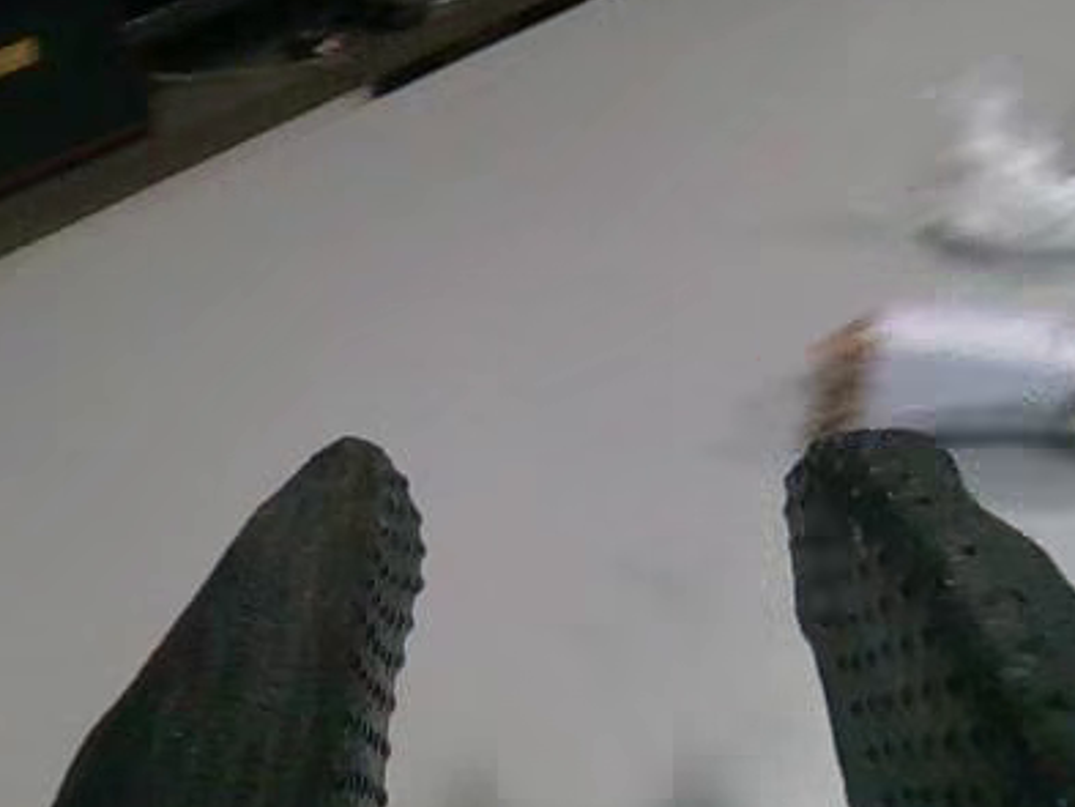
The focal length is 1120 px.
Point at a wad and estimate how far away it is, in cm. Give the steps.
Position in the image: (977, 373)
Edge pixels: (1003, 443), (1016, 313)
Size in the image = √((1016 - 1003)² + (443 - 313)²) = 131 px
Actual size ≈ 3.4 cm
Depth = focal length × actual size / size in the image = 1120 × 3.4 / 131 = 29.1 cm
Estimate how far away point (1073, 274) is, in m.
0.36
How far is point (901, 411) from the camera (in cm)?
29.5
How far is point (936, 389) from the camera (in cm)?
28.8
